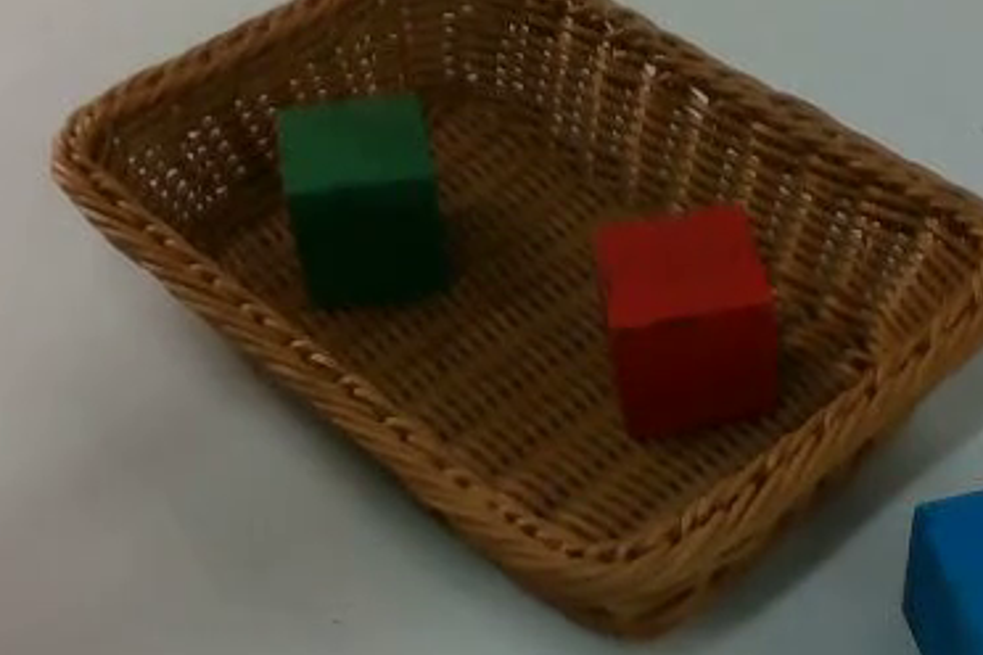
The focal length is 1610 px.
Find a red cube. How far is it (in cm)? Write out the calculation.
Location: (688, 297)
Edges: (674, 219), (708, 425)
Size in the image = √((708 - 674)² + (425 - 219)²) = 209 px
Physical size ≈ 6.5 cm
Distance from the camera = focal length · physical size / size in the image = 1610 · 6.5 / 209 = 50.1 cm
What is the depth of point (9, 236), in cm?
60.8
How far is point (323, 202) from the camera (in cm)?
52.7
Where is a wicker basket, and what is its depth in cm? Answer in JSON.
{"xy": [577, 117], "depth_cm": 60.3}
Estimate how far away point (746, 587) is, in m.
0.485
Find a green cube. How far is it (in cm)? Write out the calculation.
Location: (360, 178)
Edges: (346, 102), (380, 303)
Size in the image = √((380 - 346)² + (303 - 102)²) = 204 px
Physical size ≈ 6.9 cm
Distance from the camera = focal length · physical size / size in the image = 1610 · 6.9 / 204 = 54.5 cm
